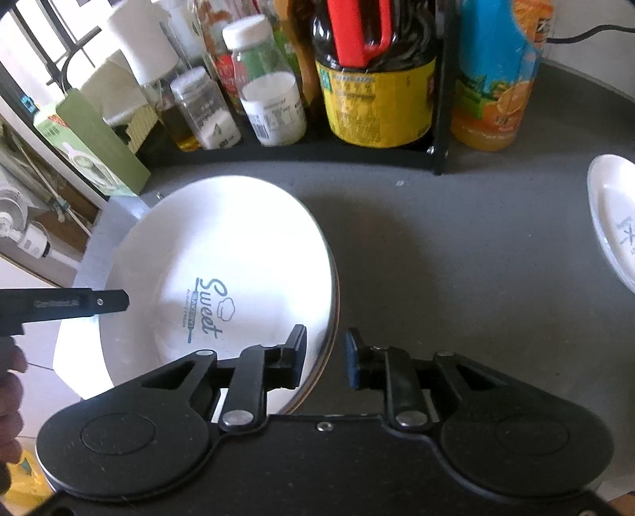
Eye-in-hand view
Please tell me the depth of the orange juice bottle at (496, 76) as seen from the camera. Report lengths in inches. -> About 6.8 in.
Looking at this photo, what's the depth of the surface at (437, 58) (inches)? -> Depth: 7.0 in.
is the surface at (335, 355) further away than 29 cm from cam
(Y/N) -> N
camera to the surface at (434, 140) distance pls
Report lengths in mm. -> Roughly 220 mm from the viewpoint.
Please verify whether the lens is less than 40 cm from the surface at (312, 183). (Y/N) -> Y
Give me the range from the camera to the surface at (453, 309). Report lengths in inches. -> I'd estimate 8.1 in.
